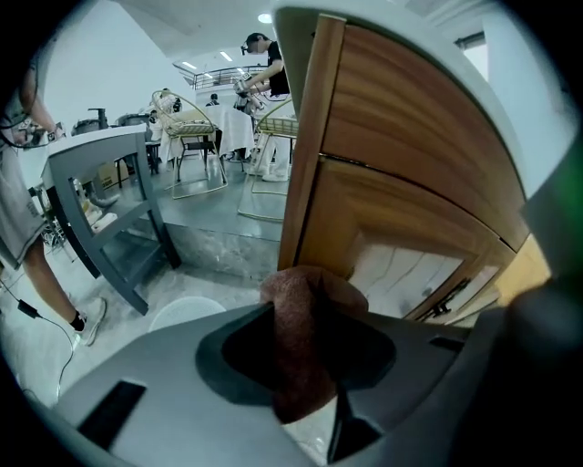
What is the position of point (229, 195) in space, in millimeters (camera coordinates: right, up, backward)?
(-440, 278, -892)

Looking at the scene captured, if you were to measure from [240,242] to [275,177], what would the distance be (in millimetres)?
898

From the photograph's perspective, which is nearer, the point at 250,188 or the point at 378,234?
the point at 378,234

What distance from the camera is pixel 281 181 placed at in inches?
50.31

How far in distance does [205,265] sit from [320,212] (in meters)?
0.839

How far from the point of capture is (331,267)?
0.383ft

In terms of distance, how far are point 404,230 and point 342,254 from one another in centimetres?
4.8

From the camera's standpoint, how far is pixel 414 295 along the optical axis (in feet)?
0.462

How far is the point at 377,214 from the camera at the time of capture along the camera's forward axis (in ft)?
0.249

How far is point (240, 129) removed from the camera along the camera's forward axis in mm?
1028

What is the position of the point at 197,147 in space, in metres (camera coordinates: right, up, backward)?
(-0.880, 0.819, -0.998)

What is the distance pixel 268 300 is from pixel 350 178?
0.302ft

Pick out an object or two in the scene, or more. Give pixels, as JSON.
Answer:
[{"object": "brown cloth", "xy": [293, 366]}]

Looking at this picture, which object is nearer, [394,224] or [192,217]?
[394,224]

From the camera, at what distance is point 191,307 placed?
0.367 meters

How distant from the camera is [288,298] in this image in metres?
0.086

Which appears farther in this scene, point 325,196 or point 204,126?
point 204,126

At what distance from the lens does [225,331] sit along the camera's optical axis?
0.053m
